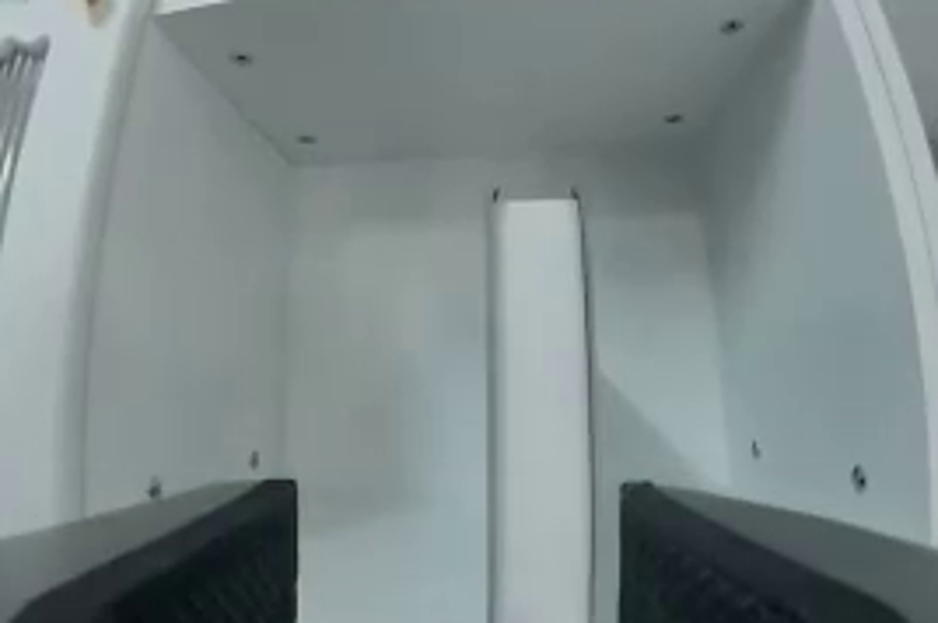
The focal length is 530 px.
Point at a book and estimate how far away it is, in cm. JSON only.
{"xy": [537, 432], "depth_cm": 15.9}
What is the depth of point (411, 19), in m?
0.295
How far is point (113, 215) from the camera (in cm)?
24.9
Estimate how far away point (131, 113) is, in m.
0.264
